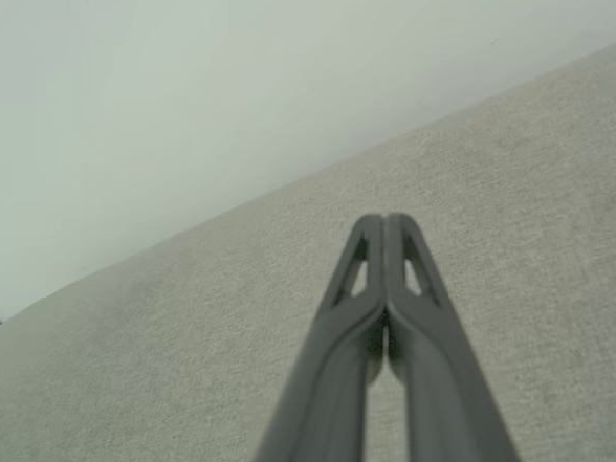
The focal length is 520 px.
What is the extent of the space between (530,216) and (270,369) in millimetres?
178

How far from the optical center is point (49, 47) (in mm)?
672

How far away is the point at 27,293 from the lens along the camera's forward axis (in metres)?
1.01

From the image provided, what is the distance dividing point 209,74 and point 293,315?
1.377 ft

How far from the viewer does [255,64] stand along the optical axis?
0.63m

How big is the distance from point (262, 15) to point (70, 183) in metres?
0.41

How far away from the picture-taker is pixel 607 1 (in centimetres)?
50.3

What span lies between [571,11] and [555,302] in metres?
0.44

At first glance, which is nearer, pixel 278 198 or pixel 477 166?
pixel 477 166

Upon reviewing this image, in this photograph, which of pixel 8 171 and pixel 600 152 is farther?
pixel 8 171

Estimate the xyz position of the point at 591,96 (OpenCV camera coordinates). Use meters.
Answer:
(0.200, -0.095, 0.333)

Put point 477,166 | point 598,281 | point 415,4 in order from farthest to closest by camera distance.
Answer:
point 415,4
point 477,166
point 598,281

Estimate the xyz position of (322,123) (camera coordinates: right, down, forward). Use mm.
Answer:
(19, -143, 667)

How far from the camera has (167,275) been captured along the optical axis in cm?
51.5

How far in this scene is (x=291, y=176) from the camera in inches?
28.82

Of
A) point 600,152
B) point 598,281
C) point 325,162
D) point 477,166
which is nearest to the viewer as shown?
point 598,281

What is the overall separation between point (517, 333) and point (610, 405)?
0.173 feet

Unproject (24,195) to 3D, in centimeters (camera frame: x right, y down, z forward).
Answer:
(-43.6, -5.7, 84.6)

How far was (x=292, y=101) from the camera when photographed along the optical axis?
0.66 meters

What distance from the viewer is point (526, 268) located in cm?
25.5

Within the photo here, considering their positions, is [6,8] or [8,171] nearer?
[6,8]

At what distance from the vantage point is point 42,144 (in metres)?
0.78

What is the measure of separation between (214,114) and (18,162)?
1.079 ft
